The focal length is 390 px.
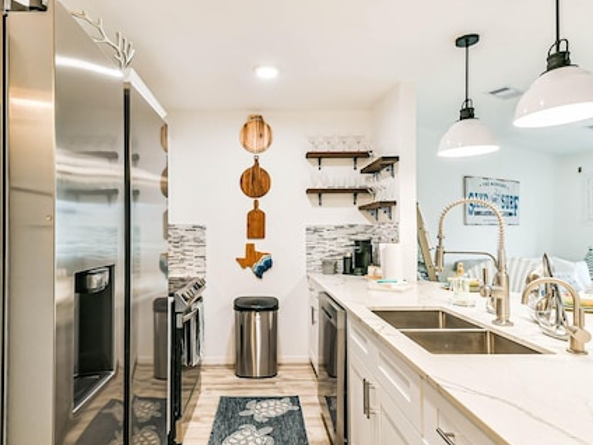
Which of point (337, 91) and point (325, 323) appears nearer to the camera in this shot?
point (325, 323)

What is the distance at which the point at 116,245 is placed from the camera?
115 cm

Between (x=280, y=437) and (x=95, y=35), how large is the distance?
2.71m

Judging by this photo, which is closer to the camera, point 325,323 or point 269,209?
point 325,323

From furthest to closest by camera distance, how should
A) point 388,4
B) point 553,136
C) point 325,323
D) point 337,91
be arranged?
point 553,136, point 337,91, point 325,323, point 388,4

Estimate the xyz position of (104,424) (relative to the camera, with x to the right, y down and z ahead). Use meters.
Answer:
(-0.56, 0.58, 1.05)

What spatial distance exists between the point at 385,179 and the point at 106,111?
2739 millimetres

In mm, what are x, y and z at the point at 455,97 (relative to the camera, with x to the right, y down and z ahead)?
(1371, -1090, 3586)

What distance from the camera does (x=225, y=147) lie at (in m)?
3.84

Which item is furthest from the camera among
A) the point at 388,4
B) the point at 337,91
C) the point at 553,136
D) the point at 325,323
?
the point at 553,136

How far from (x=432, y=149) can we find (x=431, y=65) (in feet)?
7.46

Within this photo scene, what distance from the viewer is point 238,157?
3.85m

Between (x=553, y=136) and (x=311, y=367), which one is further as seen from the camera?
(x=553, y=136)

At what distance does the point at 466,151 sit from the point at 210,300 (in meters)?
2.56

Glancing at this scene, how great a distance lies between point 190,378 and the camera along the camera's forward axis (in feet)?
8.45

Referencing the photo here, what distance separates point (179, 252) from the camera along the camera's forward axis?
3.75 meters

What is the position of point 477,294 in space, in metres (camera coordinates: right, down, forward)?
(1.10, 0.45, 2.48)

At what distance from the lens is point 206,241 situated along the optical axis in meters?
3.79

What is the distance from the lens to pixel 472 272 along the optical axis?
4393 millimetres

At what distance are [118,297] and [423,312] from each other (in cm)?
159

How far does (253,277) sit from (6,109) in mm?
3106

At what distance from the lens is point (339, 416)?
2164 millimetres

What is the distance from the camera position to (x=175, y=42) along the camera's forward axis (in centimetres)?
244
